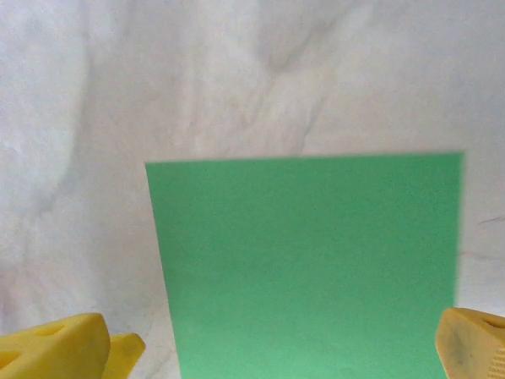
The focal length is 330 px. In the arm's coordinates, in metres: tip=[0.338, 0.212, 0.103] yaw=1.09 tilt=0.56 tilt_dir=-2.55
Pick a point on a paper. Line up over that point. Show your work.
Paper: at (310, 266)
Where the gripper would land: (356, 240)
Error right in the picture ≈ -0.026 m
Error up in the picture ≈ -0.019 m
Picture right, in the arm's axes = (cos(yaw), sin(yaw)) = (cos(1.09), sin(1.09)) = (0.462, 0.887)
Picture up, in the arm's axes = (-sin(yaw), cos(yaw)) = (-0.887, 0.462)
Move = error right · picture right + error up · picture up = -0.026 · (0.462, 0.887) + (-0.019) · (-0.887, 0.462) = (0.005, -0.032) m
New position = tip + move = (0.338, 0.212) + (0.005, -0.032) = (0.343, 0.180) m
Distance to move = √(0.005² + (-0.032)²) = 0.032 m
Lined up before moving (within 0.02 m)? 0.032 ≥ 0.02, so no
